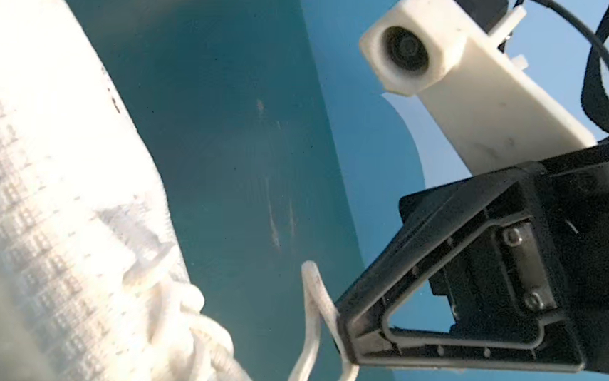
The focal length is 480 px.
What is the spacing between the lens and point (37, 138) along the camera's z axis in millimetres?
106

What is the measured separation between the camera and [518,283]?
0.600ft

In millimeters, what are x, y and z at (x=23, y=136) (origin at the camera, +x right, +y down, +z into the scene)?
(-66, -12, 102)

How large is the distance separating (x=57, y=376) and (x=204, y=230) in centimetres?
14.5

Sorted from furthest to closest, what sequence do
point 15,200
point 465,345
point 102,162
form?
point 465,345
point 102,162
point 15,200

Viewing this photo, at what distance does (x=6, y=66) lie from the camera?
0.339ft

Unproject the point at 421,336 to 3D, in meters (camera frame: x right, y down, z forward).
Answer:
(0.037, 0.045, 0.169)

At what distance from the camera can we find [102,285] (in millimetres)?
111

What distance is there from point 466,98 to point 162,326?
13.4cm

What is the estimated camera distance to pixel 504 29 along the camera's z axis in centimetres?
18.3

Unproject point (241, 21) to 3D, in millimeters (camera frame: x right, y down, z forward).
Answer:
(-55, -131, 389)

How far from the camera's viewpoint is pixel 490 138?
0.194 meters

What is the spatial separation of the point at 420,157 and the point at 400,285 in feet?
1.765

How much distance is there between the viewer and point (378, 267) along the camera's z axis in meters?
0.174

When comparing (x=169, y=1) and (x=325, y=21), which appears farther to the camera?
(x=325, y=21)

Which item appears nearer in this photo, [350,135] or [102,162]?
[102,162]

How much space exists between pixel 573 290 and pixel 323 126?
0.460m

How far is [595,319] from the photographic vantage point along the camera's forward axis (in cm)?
17.2

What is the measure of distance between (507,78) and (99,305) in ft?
0.491

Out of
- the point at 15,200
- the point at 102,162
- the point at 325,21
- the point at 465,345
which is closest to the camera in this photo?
the point at 15,200

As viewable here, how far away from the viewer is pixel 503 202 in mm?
182

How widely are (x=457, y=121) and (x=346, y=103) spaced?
508 mm

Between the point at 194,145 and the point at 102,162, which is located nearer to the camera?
the point at 102,162
